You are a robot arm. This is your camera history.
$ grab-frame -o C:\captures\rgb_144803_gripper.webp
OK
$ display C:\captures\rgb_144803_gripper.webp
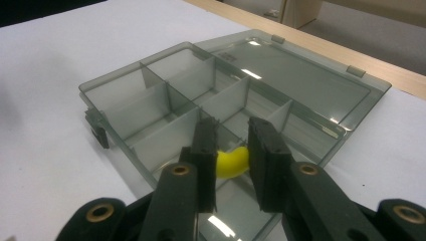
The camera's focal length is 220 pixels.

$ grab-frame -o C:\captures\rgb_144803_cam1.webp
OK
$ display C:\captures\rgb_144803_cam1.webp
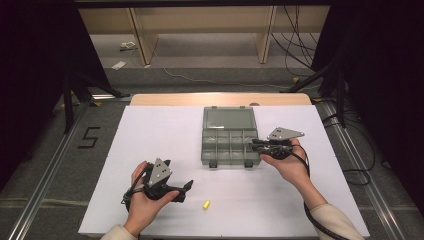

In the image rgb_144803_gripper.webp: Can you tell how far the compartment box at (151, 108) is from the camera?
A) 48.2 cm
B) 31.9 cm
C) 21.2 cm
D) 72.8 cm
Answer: C)
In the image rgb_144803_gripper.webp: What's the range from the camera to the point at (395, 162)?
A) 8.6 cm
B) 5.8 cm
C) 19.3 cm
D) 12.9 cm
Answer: C)
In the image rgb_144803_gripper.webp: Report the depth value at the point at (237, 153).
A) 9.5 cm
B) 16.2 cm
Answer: A)
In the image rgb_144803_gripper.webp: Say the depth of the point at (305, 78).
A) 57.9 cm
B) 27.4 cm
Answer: B)
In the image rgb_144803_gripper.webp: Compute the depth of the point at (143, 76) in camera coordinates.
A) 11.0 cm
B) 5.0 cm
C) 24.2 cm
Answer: C)
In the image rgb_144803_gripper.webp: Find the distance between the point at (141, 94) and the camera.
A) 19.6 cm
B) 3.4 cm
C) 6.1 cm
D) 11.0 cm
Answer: A)
